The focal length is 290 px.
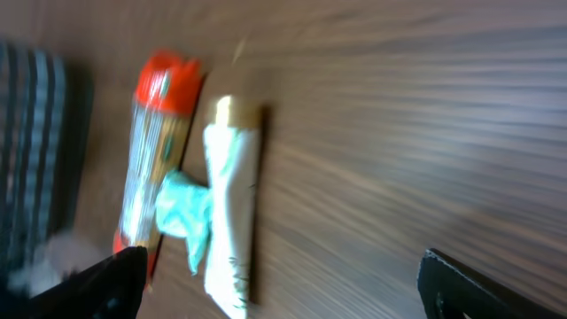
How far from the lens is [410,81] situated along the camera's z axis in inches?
8.23

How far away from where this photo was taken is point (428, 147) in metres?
0.202

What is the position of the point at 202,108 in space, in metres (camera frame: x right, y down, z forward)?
(-0.093, -0.059, 0.341)

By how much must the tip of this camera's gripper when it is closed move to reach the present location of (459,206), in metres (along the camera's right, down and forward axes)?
(0.119, -0.003, 0.096)

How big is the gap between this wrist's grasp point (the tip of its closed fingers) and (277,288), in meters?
0.202

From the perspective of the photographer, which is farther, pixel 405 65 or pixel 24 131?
pixel 24 131

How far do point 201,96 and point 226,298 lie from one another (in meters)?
0.223

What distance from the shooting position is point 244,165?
0.262 metres

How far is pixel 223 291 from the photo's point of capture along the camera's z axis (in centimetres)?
26.8

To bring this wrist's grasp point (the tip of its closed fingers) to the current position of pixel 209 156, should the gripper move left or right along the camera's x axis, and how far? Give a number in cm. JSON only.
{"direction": "left", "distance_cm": 6.5}

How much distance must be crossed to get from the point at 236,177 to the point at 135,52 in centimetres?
30.9

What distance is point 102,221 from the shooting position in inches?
19.32

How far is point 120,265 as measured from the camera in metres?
0.081

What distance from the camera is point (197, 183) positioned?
34.4cm

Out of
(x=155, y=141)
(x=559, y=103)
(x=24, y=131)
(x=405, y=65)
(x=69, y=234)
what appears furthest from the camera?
(x=69, y=234)

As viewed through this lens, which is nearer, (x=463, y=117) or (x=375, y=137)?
(x=463, y=117)

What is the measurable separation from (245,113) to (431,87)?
150 mm

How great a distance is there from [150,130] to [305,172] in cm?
19.1

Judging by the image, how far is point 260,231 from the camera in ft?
0.948

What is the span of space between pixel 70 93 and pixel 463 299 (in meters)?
0.607

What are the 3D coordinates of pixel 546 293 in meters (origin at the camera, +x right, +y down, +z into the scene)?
(0.153, 0.078, 0.165)

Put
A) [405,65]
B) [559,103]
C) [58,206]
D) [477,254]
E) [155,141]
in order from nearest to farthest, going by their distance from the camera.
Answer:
[559,103], [477,254], [405,65], [155,141], [58,206]

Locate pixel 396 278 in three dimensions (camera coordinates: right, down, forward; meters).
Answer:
(0.086, 0.090, 0.213)

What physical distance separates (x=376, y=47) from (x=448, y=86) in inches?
2.45

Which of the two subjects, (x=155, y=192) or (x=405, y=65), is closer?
(x=405, y=65)

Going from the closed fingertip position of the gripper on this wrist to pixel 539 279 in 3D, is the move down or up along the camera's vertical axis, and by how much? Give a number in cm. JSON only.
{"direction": "down", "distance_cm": 3.6}

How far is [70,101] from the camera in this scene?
49.5cm
